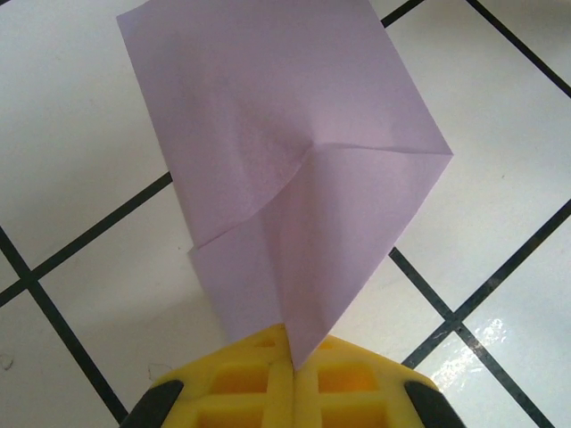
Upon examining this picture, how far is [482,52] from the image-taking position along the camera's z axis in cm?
14.2

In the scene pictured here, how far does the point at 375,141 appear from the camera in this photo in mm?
130

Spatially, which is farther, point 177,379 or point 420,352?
point 420,352

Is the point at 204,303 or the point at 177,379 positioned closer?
the point at 177,379

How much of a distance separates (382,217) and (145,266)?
0.082 metres

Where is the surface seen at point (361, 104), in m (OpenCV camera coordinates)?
(0.030, -0.042, 0.134)

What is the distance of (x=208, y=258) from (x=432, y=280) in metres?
0.077

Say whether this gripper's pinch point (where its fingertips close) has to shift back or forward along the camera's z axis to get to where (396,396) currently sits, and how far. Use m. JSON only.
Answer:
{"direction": "back", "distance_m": 0.034}

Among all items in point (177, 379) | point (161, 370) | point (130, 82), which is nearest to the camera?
point (177, 379)

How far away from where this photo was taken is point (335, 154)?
0.420 ft

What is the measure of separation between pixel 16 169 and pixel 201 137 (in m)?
0.065

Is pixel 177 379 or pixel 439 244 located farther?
pixel 439 244

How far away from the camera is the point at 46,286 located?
11.5cm

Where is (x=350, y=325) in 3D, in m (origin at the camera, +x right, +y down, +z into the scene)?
(0.022, 0.036, 0.116)

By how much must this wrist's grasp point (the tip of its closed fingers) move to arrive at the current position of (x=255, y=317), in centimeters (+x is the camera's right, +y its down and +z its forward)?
(-1.1, -0.1, 2.1)

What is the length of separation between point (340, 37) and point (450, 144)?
6.1cm

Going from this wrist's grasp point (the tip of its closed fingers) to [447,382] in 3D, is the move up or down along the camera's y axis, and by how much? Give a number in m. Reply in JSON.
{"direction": "down", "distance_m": 0.020}

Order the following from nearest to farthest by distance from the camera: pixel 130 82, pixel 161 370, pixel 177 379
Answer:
pixel 177 379, pixel 161 370, pixel 130 82

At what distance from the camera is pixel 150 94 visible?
0.431 ft

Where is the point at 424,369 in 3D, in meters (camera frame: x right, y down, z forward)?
(0.046, 0.050, 0.114)

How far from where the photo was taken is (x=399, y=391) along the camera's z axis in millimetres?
61

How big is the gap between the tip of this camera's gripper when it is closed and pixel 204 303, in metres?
0.035

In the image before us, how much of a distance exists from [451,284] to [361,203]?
42mm

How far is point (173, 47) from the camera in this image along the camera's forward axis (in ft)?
0.446

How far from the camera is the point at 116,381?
10.9cm

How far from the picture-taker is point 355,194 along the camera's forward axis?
4.91 inches

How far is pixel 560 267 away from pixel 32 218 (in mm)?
185
